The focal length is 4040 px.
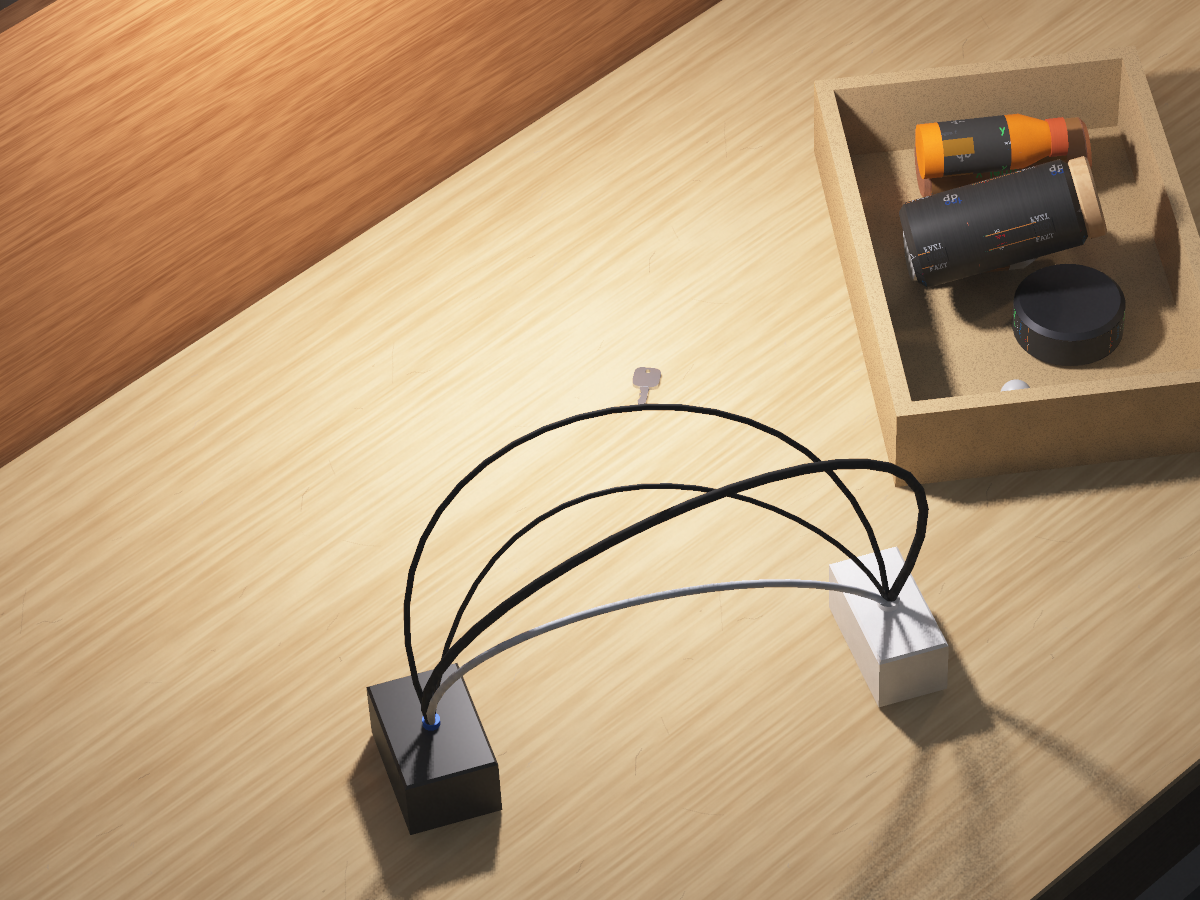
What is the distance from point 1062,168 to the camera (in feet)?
9.996

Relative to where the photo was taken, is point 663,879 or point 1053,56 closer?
point 663,879

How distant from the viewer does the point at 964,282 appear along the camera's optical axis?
315.1 centimetres

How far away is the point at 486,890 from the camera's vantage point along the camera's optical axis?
2.756 m

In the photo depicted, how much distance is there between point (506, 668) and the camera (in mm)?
2895

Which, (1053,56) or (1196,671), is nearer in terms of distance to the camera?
(1196,671)

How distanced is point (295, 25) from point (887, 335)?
503 mm

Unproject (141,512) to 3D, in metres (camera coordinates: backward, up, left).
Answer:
(-3.016, -0.047, 0.343)

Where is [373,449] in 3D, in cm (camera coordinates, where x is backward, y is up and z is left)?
(-305.3, 0.0, 17.1)

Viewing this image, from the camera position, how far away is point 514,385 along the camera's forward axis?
121.83 inches

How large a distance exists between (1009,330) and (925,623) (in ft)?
1.161

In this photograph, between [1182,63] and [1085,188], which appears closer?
[1085,188]

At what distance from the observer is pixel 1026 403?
116.44 inches

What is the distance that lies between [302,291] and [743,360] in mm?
356

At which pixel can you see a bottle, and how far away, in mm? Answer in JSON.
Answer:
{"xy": [987, 144], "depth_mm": 3139}

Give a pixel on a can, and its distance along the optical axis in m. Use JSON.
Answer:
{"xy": [1068, 314], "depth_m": 3.071}

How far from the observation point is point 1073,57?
3.222 m

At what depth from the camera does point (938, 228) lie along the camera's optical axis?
3.047m

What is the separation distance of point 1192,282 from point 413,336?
0.600m
